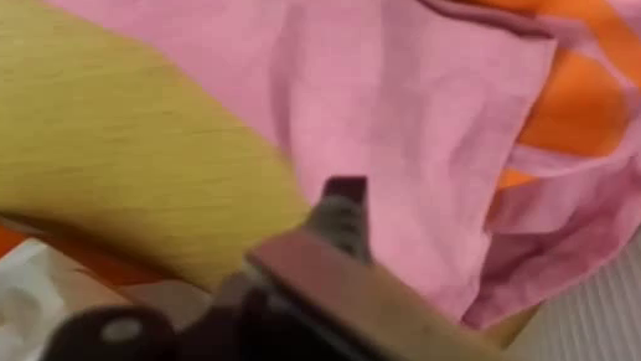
In this image, the depth of point [42, 181] is roughly 0.358m.
In this image, the depth of point [412, 148] is roughly 0.289m.
In this image, the depth of point [159, 197] is roughly 0.359m.
In this image, the depth of point [568, 194] is roughly 0.318m.
